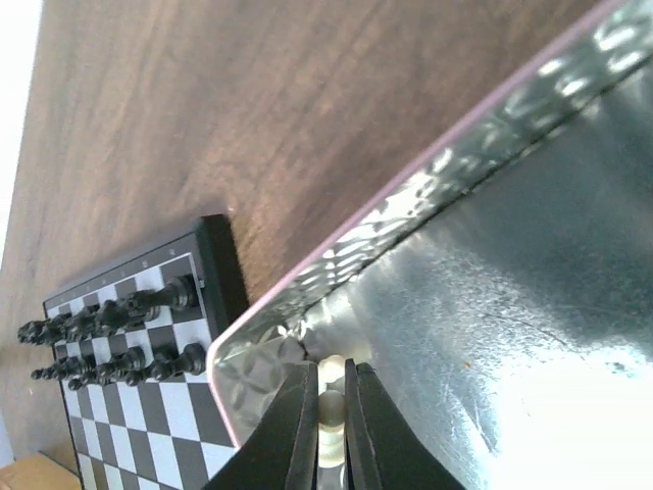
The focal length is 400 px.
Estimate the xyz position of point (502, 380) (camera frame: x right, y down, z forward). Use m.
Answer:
(0.052, 0.040, 0.116)

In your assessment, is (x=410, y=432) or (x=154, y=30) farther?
(x=154, y=30)

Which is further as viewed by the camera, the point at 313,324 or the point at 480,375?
the point at 313,324

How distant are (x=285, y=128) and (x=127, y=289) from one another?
150 mm

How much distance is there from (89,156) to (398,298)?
0.894 feet

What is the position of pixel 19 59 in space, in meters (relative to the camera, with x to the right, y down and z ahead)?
(-0.297, -0.180, 0.384)

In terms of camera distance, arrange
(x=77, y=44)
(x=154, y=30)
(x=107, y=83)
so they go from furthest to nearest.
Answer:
(x=77, y=44), (x=107, y=83), (x=154, y=30)

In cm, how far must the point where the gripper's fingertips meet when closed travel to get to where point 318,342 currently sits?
6.8

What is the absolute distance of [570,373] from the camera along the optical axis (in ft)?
0.342

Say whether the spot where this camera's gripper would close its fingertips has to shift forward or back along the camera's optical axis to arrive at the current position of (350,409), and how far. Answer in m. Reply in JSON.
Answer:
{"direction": "back", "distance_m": 0.020}

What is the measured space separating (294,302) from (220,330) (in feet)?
0.214

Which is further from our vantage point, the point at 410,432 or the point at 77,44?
the point at 77,44

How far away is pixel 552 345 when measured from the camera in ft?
0.349

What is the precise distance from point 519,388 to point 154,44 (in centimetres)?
24.1

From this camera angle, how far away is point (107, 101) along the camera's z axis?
10.49 inches

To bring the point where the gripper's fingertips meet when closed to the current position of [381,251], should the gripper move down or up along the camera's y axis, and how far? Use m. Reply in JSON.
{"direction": "up", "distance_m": 0.032}

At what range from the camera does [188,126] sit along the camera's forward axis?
20.9 centimetres

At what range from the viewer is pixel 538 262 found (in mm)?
106

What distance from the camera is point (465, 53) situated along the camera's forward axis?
114 mm

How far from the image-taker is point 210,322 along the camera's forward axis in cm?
18.8

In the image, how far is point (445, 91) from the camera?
0.120 metres

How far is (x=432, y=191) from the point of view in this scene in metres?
0.097

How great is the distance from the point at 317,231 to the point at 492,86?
0.080m

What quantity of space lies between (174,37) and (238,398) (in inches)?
7.23

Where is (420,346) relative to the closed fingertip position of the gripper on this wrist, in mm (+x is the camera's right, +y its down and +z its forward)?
(31, -1, 37)

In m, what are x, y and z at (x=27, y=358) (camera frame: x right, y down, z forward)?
(-0.373, 0.143, 0.494)

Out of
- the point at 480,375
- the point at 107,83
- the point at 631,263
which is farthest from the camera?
the point at 107,83
